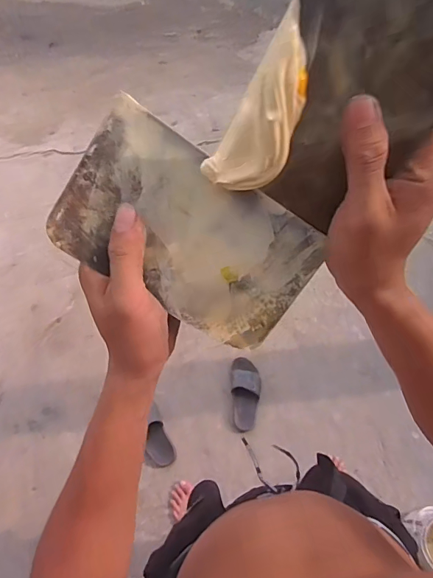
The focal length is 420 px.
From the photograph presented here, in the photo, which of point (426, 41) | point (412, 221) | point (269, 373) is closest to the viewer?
point (426, 41)

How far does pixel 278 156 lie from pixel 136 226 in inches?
3.89

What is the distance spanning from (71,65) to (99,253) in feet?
8.667

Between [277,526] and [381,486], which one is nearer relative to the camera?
[277,526]

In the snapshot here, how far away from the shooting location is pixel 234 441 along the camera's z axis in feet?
4.673

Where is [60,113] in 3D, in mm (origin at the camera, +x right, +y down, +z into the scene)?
(-798, -901, 2182)

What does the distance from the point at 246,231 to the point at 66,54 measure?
2717 millimetres

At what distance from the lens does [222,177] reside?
26.0cm

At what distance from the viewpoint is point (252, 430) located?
1409mm

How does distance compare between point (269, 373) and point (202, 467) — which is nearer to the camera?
point (202, 467)

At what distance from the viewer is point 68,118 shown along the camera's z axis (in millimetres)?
2137

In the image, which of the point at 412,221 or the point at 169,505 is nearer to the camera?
the point at 412,221

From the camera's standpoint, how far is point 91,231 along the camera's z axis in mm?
282

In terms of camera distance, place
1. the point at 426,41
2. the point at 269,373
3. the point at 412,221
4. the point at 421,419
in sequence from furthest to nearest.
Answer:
the point at 269,373
the point at 421,419
the point at 412,221
the point at 426,41

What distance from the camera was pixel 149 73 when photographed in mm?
2545

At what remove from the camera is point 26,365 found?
1.438 m

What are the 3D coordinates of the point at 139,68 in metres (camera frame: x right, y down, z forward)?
(-0.458, -1.315, 2.530)

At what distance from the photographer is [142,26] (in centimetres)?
249.1

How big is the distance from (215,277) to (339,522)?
0.276m

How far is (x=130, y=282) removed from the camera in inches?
10.86

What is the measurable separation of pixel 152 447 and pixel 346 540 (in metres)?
1.137

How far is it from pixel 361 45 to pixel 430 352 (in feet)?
0.709

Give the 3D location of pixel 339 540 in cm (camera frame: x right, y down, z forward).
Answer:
(10.7, 21.9, 36.9)
